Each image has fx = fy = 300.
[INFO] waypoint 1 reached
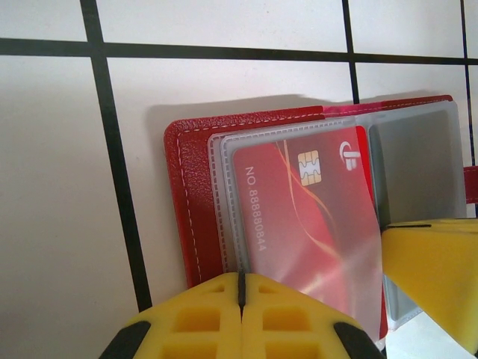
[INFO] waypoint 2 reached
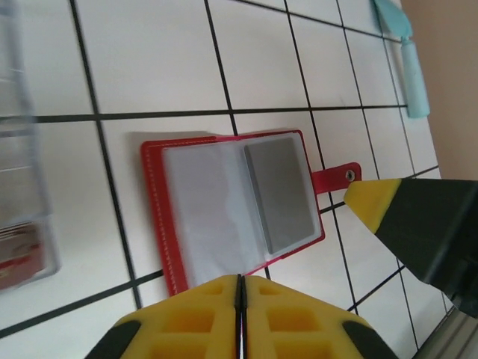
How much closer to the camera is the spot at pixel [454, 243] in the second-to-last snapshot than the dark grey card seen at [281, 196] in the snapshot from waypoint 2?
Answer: 14.9 centimeters
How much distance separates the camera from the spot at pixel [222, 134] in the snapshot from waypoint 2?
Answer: 22.6 centimeters
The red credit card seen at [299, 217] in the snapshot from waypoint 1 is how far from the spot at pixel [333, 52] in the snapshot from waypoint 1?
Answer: 7.1 centimeters
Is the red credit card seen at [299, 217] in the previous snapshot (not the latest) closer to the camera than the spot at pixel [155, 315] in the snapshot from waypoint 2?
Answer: nope
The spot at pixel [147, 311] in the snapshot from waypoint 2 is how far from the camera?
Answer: 6.9 centimeters
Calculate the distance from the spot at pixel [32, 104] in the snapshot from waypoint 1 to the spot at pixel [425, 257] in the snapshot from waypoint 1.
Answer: 12.5 centimeters
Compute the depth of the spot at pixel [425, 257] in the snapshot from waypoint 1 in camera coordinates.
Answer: 9.9 centimeters
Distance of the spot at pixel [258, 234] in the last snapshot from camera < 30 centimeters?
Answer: yep
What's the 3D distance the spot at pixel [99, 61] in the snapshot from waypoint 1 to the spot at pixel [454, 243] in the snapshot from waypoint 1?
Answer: 11.7 centimeters
